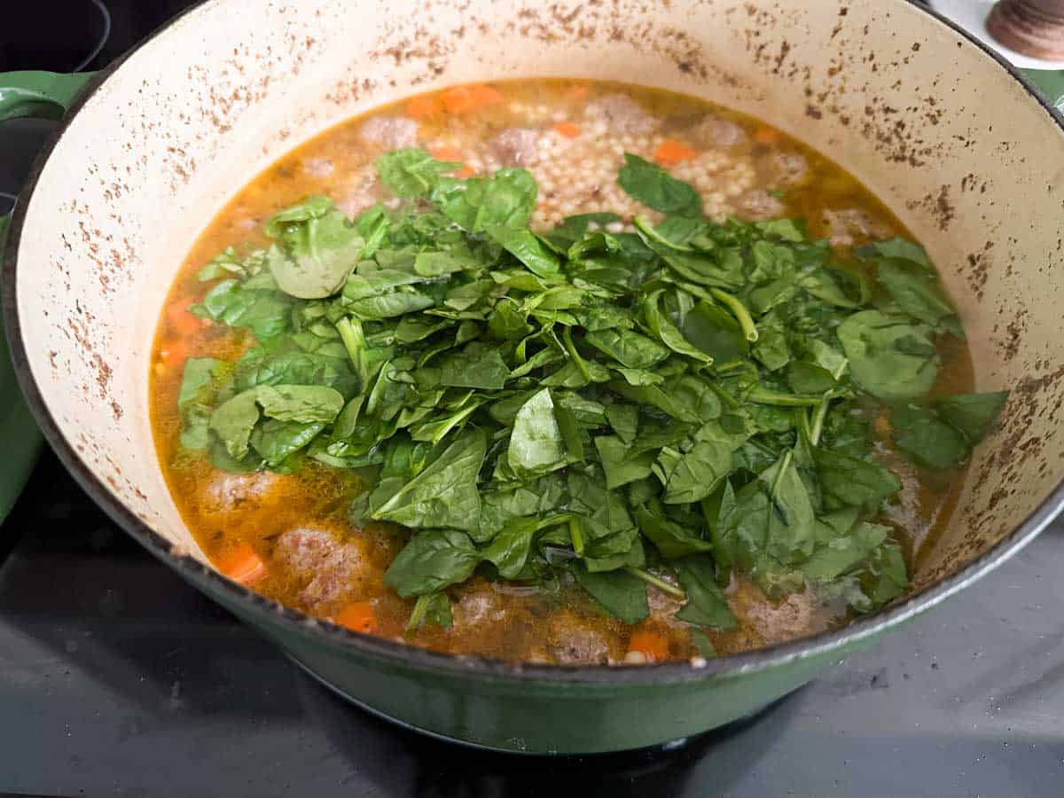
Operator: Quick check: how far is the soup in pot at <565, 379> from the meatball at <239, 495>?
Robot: 10.1 cm or so.
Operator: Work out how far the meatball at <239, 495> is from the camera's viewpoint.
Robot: It's about 35.7 cm away.
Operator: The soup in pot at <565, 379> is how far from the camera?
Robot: Depth: 35.0 cm.
